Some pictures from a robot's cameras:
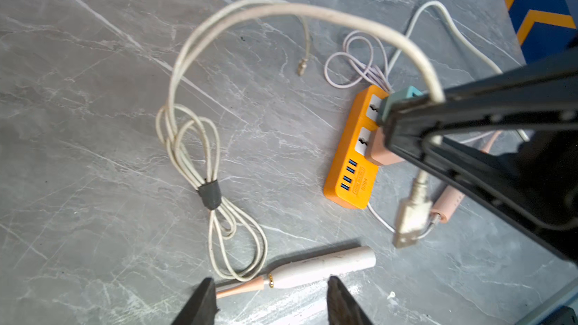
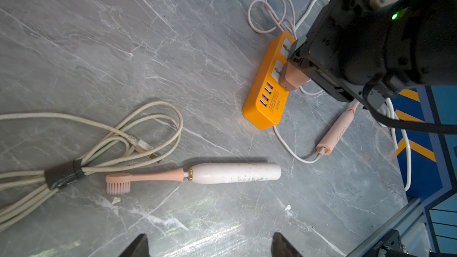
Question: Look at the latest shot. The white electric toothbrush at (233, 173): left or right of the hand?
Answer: Right

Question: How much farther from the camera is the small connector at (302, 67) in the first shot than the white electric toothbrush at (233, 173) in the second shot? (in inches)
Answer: 4.7 inches

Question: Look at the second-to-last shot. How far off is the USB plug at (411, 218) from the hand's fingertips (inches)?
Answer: 3.0 inches

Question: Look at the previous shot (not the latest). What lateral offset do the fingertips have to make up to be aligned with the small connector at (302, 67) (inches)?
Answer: Right by 1.7 inches

